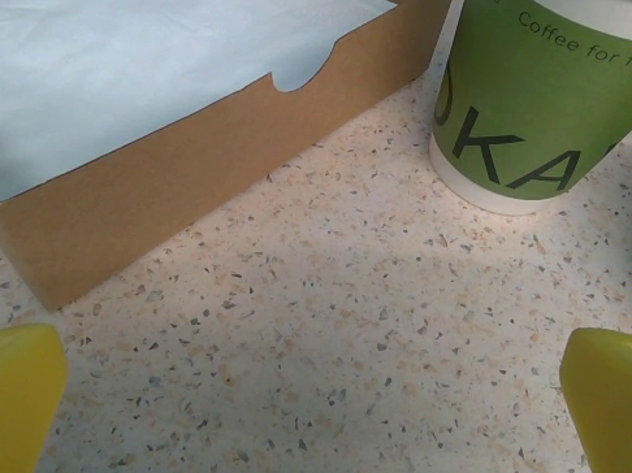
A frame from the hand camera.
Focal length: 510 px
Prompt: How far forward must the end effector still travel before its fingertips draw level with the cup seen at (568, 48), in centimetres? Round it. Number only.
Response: 8

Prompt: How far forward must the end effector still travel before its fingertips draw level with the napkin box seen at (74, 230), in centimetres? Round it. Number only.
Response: 5

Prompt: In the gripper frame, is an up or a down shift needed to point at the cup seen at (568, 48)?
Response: up

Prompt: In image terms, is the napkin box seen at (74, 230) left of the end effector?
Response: yes

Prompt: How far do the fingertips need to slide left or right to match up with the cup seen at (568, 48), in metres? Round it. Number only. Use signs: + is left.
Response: -0.07

